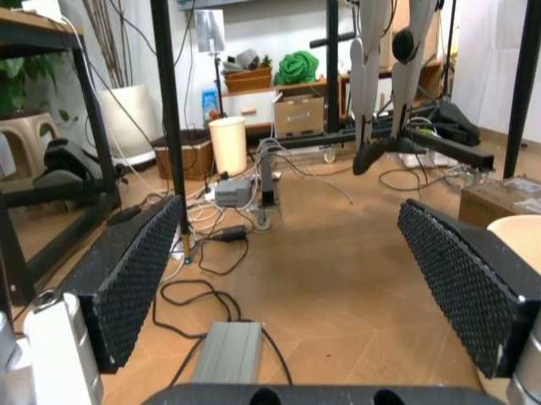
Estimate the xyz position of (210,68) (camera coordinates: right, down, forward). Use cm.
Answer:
(-49.8, -88.5, 238.9)

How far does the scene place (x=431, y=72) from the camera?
2.172 m

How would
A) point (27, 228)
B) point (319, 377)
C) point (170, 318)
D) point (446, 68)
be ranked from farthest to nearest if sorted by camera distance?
point (446, 68)
point (27, 228)
point (170, 318)
point (319, 377)

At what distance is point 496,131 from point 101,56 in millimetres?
3001

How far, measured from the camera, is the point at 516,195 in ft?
2.490

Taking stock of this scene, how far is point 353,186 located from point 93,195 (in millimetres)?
1497

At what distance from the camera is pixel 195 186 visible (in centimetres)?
171.0

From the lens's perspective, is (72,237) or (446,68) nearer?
(72,237)

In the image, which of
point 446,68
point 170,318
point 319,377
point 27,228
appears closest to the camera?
point 319,377

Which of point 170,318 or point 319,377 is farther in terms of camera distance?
point 170,318

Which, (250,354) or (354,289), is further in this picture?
(354,289)

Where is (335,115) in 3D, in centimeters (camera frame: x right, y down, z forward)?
(43.9, -43.5, 179.1)

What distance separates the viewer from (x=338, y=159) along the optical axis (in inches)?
72.78

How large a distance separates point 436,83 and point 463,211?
1.718 meters

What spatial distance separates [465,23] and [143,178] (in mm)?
2454

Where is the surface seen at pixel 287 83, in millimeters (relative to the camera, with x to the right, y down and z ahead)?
(157, -711, 2167)

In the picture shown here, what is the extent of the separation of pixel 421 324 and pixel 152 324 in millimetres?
740

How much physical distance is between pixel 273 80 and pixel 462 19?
1405 millimetres

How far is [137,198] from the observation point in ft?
5.546

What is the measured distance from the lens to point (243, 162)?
6.146ft

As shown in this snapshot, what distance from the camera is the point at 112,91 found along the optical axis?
79.01 inches

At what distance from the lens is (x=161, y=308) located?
33.84 inches

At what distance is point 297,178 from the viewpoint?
1650 mm
